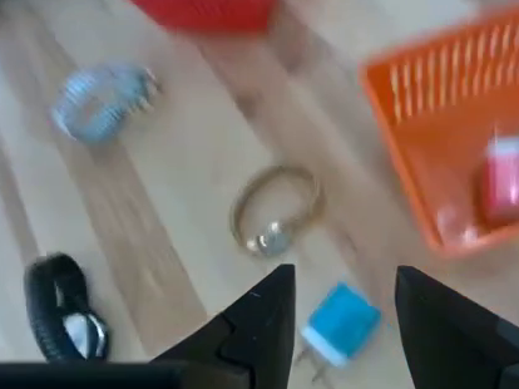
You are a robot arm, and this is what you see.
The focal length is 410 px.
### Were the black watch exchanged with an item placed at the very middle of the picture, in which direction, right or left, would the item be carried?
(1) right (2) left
(2) left

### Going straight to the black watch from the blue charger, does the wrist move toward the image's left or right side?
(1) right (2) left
(2) left

